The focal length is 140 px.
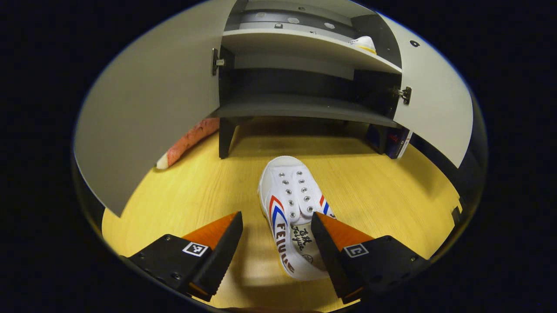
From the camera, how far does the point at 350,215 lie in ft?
0.64

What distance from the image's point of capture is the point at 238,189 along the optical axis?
0.797 ft

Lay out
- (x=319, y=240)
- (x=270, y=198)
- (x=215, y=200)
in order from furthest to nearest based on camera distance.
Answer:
1. (x=215, y=200)
2. (x=270, y=198)
3. (x=319, y=240)

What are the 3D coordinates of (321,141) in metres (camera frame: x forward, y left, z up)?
(0.410, -0.132, 0.059)

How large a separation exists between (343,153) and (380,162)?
123 millimetres

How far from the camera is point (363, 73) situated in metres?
0.37

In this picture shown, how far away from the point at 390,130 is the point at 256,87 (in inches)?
19.42

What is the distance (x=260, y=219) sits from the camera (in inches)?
7.53

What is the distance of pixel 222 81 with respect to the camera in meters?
0.23

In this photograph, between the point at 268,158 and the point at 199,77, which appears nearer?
the point at 199,77

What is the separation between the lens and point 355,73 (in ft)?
1.36

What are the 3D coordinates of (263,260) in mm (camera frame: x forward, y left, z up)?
(133, 19, -151)

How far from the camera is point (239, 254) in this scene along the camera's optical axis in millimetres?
138

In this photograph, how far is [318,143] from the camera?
15.74 inches

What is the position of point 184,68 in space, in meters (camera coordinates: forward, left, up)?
(0.097, 0.106, 0.115)

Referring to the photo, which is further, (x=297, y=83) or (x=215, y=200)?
(x=297, y=83)

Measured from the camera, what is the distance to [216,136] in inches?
16.32

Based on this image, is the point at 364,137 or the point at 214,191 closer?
the point at 214,191

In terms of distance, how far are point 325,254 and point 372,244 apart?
0.148 feet

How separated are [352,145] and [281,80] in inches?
14.50

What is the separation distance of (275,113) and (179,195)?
256 mm

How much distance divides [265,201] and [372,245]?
143mm

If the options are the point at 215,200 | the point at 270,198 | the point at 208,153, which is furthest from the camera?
the point at 208,153
